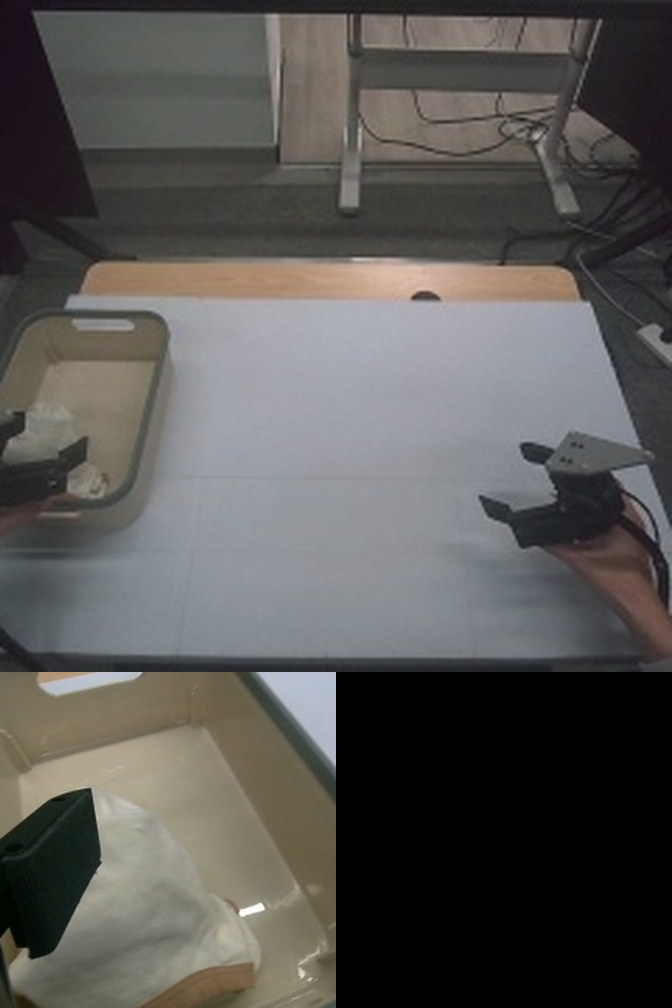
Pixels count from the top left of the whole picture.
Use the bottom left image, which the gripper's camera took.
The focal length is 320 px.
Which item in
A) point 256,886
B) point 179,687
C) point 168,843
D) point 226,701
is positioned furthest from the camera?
point 179,687

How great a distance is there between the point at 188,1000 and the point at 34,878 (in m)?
0.094

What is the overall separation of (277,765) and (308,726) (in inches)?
5.23

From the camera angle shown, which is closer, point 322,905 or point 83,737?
point 322,905

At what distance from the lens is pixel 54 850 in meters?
0.081

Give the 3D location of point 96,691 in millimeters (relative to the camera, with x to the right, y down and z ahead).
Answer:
(-57, -121, 262)

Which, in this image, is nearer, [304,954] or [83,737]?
[304,954]

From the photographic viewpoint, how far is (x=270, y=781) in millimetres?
211

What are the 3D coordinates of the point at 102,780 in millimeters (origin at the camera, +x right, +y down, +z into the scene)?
(-54, -50, 273)

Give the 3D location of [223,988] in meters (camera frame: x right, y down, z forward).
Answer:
(0.027, 0.071, 0.150)

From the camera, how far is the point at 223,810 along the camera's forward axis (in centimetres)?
24.8

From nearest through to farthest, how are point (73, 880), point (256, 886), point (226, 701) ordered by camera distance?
1. point (73, 880)
2. point (256, 886)
3. point (226, 701)

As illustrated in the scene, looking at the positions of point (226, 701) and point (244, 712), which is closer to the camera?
point (244, 712)

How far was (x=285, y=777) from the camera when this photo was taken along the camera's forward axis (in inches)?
7.46

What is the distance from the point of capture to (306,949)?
189 millimetres

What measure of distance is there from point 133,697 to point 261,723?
12.4 centimetres

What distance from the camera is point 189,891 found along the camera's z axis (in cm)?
15.2

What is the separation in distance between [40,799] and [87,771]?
0.148 ft

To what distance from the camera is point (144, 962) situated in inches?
5.01

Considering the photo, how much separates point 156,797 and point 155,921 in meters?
0.144

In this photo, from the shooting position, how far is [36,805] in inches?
10.39

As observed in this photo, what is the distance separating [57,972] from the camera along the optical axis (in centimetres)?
12.2

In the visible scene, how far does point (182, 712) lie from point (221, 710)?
51 millimetres
